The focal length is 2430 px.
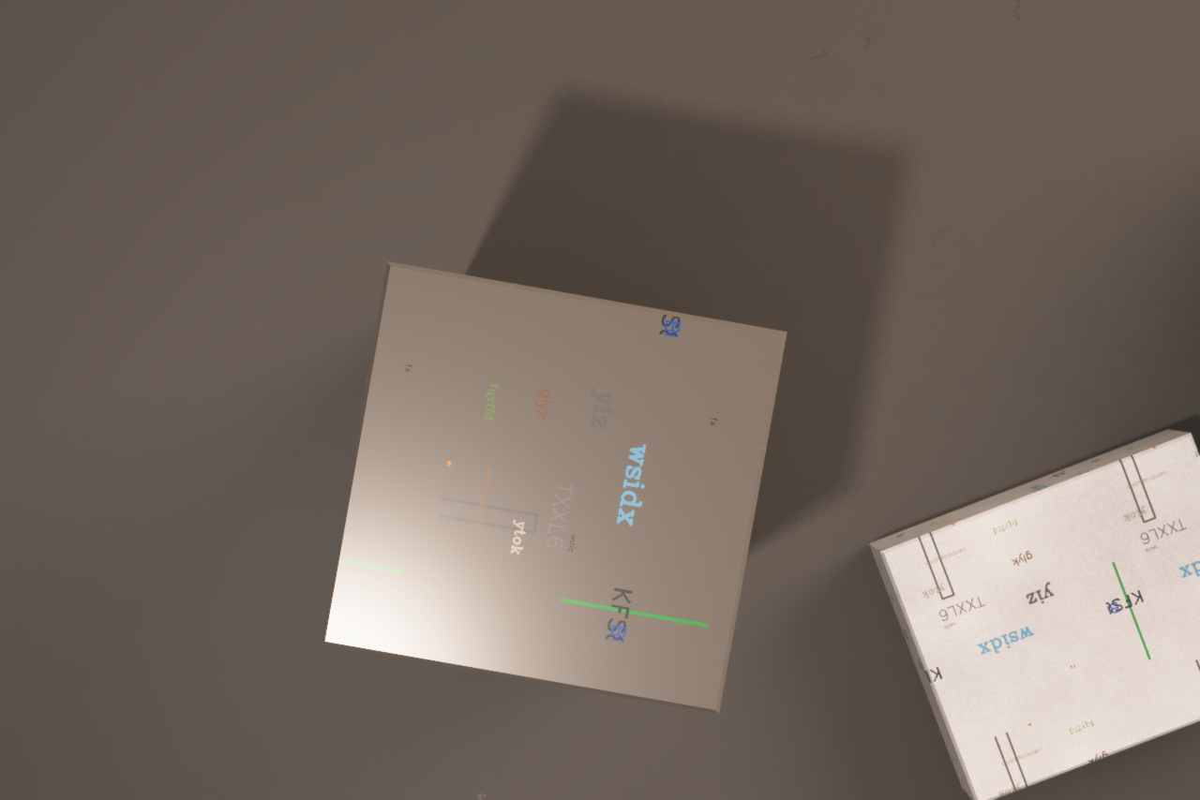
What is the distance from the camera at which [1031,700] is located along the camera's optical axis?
618mm

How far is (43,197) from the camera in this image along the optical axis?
2.109ft

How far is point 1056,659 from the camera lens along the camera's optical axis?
618 millimetres

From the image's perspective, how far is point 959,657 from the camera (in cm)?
61.8

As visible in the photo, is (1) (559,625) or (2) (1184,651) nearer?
(1) (559,625)

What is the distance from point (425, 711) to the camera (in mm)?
646

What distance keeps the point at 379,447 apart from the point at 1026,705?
0.247 m

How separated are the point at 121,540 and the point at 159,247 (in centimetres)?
7.8

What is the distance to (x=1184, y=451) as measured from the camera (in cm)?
61.7

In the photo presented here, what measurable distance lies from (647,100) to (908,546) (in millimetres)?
136

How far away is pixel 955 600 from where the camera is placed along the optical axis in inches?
24.32

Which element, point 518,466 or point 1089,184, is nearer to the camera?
point 518,466

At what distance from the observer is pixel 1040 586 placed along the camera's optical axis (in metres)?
0.618

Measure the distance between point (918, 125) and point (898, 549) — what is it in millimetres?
114

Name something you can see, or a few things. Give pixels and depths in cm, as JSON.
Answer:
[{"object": "box", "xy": [553, 487], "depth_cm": 43.3}]

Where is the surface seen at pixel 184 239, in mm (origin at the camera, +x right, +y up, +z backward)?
(-110, 43, -643)

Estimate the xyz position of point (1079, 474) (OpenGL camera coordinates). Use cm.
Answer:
(12.2, -1.9, -61.9)
